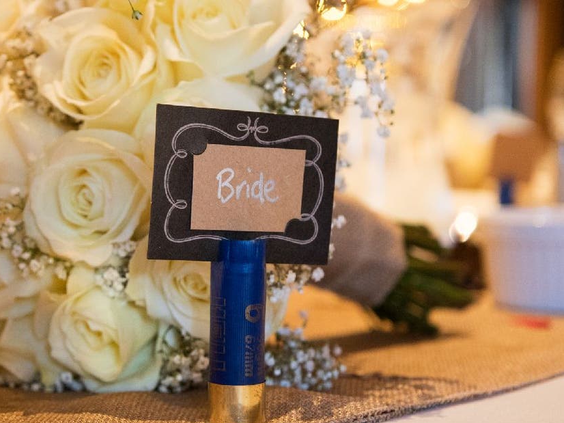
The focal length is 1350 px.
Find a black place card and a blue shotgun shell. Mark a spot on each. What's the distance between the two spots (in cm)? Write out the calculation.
Black place card: at (242, 183), depth ≈ 50.3 cm
Blue shotgun shell: at (237, 313), depth ≈ 49.0 cm
Difference in the image plane ≈ 4.7 cm
Depth difference = 50.3 - 49.0 = 1.3 cm
Distance = √(difference in the image plane² + depth difference²) = √(4.7² + 1.3²) = 4.9 cm
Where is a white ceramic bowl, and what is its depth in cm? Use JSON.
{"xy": [558, 260], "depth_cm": 79.1}
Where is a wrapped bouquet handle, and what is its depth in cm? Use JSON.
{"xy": [391, 268], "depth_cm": 71.4}
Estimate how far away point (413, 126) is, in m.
1.034
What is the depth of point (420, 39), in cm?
99.6
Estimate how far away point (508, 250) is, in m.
0.808
